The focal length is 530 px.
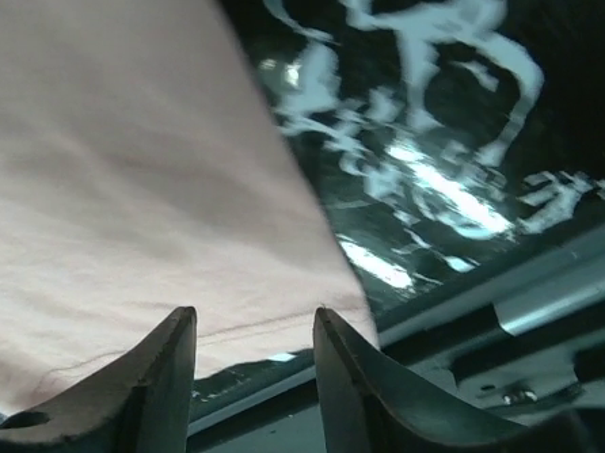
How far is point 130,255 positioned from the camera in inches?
6.26

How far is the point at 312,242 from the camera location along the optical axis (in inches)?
6.33

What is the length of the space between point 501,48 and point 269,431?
0.760 feet

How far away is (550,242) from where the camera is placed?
0.194m

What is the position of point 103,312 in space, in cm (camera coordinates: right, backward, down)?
(-7.1, -18.3, 3.1)

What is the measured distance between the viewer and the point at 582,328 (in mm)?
198

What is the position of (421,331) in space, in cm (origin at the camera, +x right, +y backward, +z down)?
(5.1, -23.2, 4.5)

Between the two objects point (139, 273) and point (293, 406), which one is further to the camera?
point (293, 406)

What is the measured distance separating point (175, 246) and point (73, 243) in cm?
3.0

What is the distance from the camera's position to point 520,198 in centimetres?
15.2

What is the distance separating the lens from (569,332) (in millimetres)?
201

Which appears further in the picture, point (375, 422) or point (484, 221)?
point (484, 221)

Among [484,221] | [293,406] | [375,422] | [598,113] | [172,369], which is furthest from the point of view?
[293,406]

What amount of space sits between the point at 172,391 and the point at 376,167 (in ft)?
0.243

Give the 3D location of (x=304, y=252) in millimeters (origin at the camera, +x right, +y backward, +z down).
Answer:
(0, -165, 8)

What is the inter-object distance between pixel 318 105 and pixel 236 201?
37 millimetres

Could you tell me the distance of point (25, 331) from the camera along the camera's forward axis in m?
0.190

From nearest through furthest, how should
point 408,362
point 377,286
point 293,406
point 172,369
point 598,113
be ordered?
1. point 172,369
2. point 598,113
3. point 377,286
4. point 408,362
5. point 293,406

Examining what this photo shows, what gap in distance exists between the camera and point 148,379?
93 millimetres

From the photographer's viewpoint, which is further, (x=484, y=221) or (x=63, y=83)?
(x=484, y=221)

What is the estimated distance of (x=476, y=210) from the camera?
0.508 feet

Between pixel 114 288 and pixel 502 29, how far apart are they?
0.438 ft

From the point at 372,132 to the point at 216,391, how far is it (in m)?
0.159
